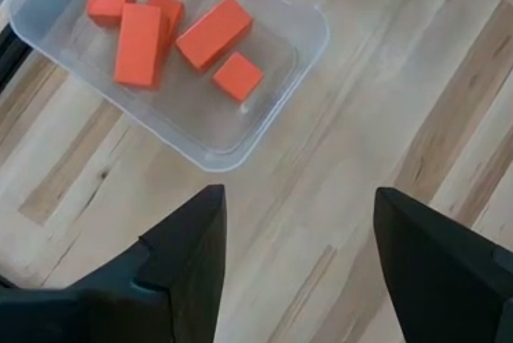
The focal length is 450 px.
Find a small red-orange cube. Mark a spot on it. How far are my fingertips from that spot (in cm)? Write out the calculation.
Where the fingertips would meet: at (313, 210), depth ≈ 11.0 cm
Small red-orange cube: at (237, 77), depth ≈ 35.9 cm
Forward = object depth - fingertip depth = 35.9 - 11.0 = 24.9 cm
Right of the fingertips ≈ -3.8 cm
Down from the fingertips ≈ -6.3 cm
Straight-line distance = sqrt(forward^2 + right^2 + down^2) = sqrt(24.9^2 + (-3.8)^2 + (-6.3)^2) = 26.0 cm
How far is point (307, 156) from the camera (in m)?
0.389
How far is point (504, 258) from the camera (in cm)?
6.9
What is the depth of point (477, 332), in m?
0.064
